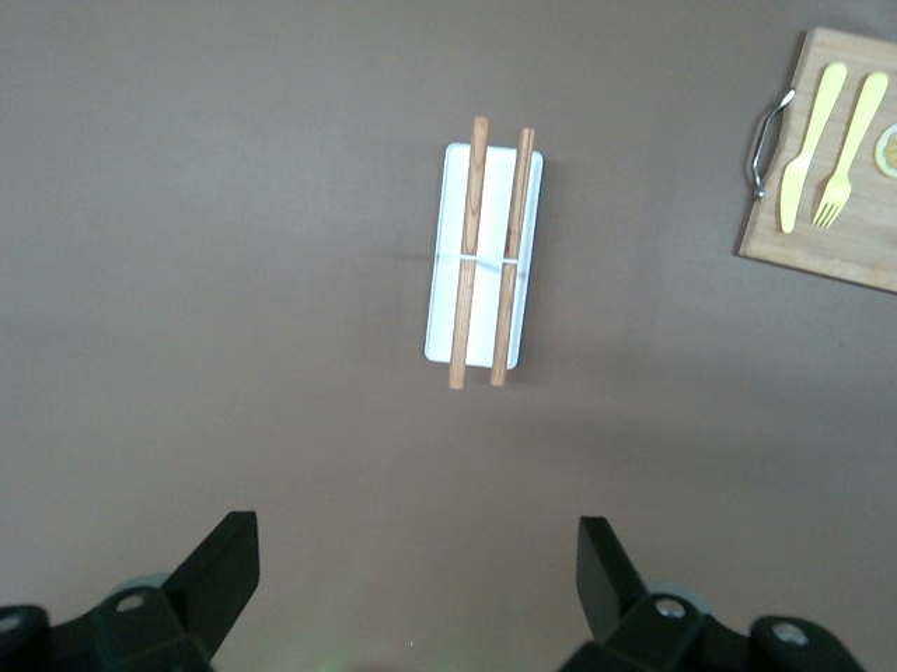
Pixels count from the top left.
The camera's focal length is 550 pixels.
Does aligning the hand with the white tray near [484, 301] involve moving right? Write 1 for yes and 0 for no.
1
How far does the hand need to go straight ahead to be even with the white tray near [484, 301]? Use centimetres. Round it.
40
